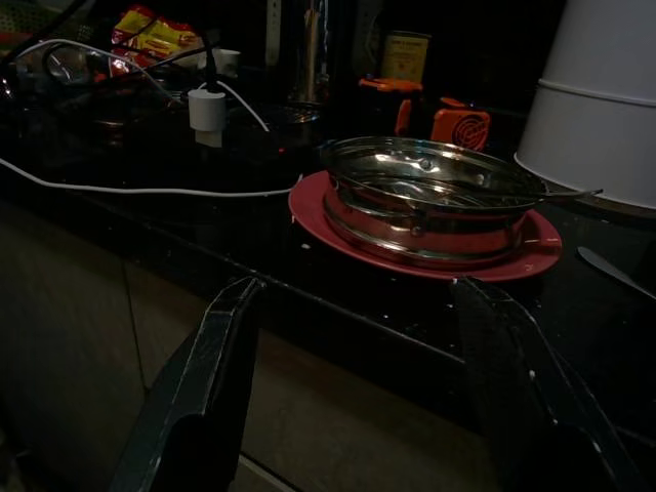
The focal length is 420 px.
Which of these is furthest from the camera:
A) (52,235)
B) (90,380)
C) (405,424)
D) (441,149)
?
(90,380)

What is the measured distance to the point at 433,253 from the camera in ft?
0.886

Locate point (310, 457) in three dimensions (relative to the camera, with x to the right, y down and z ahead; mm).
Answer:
(-20, 183, 351)

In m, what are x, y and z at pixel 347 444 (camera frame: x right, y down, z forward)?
(0.011, 0.156, 0.319)

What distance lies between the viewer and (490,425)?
0.274ft

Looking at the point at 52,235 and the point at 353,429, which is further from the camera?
the point at 52,235

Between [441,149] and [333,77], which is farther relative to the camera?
[333,77]

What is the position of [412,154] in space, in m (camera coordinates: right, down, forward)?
(0.071, -0.079, 0.377)

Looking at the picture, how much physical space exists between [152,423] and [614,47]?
1.673ft

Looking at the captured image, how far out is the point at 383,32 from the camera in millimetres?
600

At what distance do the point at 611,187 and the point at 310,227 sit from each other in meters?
0.347

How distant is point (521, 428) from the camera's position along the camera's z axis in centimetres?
7.2

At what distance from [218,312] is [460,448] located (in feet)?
0.779

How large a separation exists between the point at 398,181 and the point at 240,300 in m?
0.290

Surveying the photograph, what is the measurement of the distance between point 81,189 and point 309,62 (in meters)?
0.329

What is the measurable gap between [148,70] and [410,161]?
463 millimetres

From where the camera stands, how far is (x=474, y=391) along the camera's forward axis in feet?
0.310

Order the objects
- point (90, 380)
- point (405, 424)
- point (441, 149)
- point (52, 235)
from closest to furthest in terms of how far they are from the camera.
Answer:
point (405, 424), point (441, 149), point (52, 235), point (90, 380)

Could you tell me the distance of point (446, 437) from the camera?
0.874ft

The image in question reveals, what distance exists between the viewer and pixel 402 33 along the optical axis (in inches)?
24.22

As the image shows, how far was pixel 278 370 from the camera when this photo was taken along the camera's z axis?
329mm

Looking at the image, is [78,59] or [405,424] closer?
[405,424]

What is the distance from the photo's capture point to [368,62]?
1.910 ft
